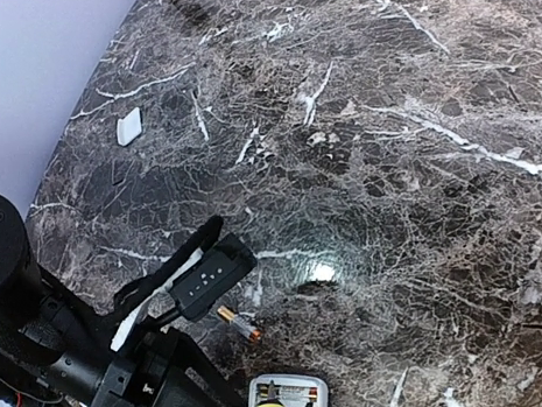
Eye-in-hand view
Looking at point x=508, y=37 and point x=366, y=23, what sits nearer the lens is point x=508, y=37.
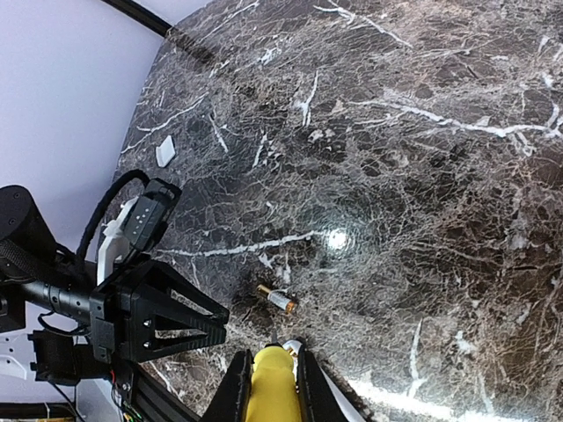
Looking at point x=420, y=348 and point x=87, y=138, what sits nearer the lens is point x=420, y=348.
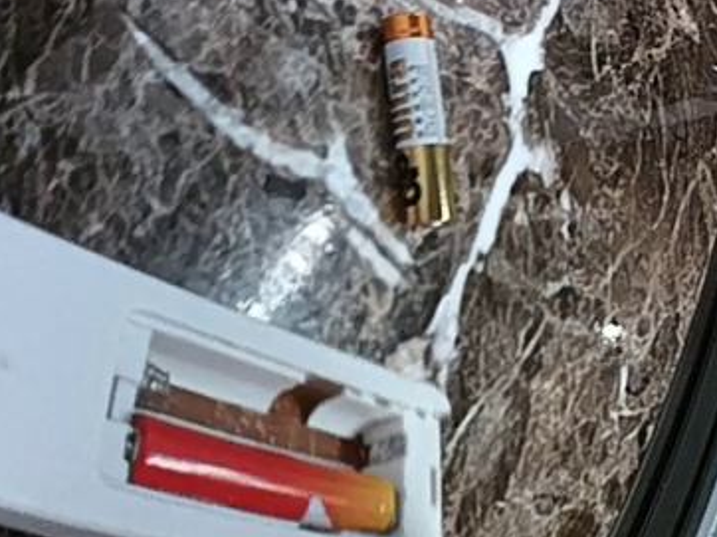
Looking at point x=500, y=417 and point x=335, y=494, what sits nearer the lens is point x=335, y=494.
